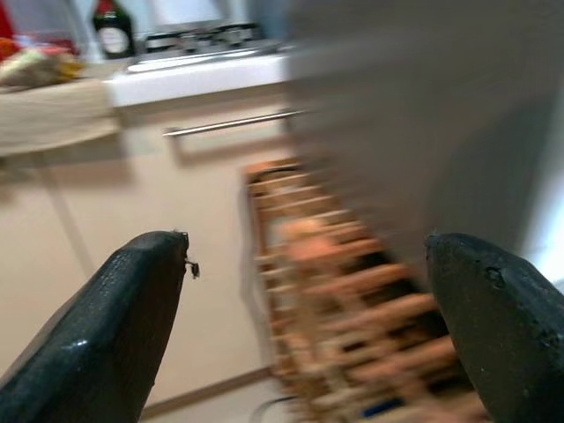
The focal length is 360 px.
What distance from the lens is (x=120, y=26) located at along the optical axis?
873mm

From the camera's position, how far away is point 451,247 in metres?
0.087

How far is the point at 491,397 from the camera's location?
7.3cm

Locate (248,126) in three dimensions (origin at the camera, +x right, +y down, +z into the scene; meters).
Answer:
(-0.053, -0.133, 0.591)

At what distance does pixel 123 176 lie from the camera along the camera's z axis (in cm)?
57.4

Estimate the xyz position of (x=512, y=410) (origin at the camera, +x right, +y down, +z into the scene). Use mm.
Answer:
(45, 39, 68)

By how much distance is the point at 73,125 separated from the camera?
502 millimetres

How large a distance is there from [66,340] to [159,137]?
1.790 ft

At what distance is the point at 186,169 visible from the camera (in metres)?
0.595

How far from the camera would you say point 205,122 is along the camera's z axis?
0.572m

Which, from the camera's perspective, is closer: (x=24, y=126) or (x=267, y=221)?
(x=24, y=126)

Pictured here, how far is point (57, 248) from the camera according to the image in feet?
1.961

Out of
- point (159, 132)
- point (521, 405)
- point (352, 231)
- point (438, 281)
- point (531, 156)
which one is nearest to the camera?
point (521, 405)

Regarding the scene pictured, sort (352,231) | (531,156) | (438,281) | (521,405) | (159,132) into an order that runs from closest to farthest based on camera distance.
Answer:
(521,405)
(438,281)
(531,156)
(352,231)
(159,132)

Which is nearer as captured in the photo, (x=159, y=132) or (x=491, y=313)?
(x=491, y=313)

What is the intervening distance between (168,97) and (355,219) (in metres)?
0.334

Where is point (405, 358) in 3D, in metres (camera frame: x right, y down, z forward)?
(0.098, 0.118, 0.277)

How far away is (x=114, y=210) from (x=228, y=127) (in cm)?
23.5

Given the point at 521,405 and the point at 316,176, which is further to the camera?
the point at 316,176

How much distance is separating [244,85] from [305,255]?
1.015 feet

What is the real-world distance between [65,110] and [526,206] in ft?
1.779

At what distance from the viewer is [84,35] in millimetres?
901

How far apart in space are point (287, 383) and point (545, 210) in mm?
803
